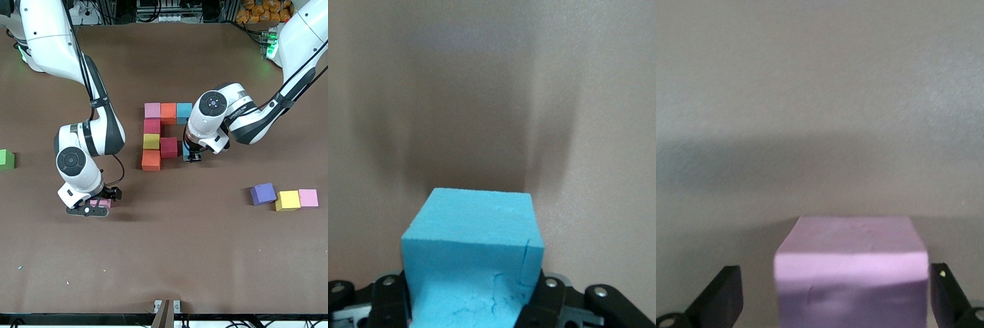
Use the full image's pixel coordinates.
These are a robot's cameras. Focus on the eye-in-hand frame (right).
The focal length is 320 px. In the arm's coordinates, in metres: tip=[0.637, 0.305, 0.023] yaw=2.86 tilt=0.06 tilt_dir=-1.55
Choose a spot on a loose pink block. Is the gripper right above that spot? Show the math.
Loose pink block: pixel (852, 287)
Going straight down, the gripper lands at: (836, 268)
Offset right in the picture ≈ 0.009 m
Offset up in the picture ≈ 0.007 m, ignoring height (the point only appears below the landing spot because of the viewpoint)
Picture right, in the arm's axes = (cos(yaw), sin(yaw)) = (cos(2.86), sin(2.86)) = (-0.961, 0.278)
Picture up, in the arm's axes = (-sin(yaw), cos(yaw)) = (-0.278, -0.961)
Move = offset right * picture right + offset up * picture up = 0.009 * (-0.961, 0.278) + 0.007 * (-0.278, -0.961) = (-0.011, -0.004) m
New position = tip + move = (0.637, 0.305) + (-0.011, -0.004) = (0.626, 0.301) m
Distance to move = sqrt((-0.011)^2 + (-0.004)^2) = 0.012 m
Lined up (within 0.02 m)? 0.012 < 0.02, so yes
